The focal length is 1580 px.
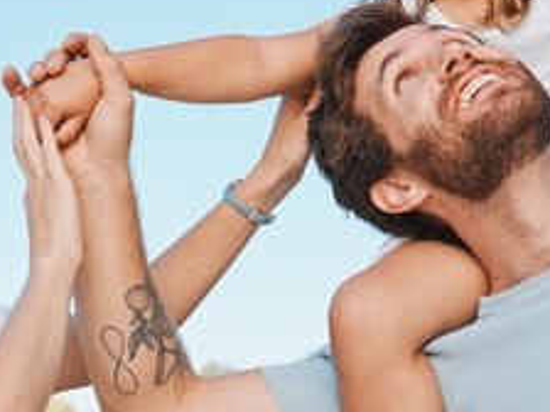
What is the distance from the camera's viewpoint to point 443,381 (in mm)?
2794

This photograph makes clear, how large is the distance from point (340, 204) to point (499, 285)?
481mm

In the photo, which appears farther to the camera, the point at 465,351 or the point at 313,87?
the point at 313,87

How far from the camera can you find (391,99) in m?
3.06

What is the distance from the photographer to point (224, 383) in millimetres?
3055

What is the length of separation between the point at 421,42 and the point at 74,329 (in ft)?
2.98

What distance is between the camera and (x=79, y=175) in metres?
2.85

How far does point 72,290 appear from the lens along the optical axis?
2.81m

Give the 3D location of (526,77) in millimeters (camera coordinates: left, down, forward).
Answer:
(-465, -238, 2914)

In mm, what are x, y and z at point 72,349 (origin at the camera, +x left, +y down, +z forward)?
(414, 293, 3232)

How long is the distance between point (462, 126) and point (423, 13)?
30.3 inches

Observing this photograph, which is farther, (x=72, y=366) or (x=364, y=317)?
(x=72, y=366)

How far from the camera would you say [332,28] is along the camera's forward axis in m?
3.31

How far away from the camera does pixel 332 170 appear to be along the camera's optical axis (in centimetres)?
323

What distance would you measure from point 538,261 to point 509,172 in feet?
0.57

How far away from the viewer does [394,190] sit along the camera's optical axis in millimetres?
3046

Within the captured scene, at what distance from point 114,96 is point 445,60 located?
0.64m

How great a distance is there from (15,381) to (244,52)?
1.06m

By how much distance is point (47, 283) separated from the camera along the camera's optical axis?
261 centimetres

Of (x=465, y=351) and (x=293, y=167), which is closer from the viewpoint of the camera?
(x=465, y=351)

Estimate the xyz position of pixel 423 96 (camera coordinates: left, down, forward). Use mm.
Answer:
(-283, -208, 3005)
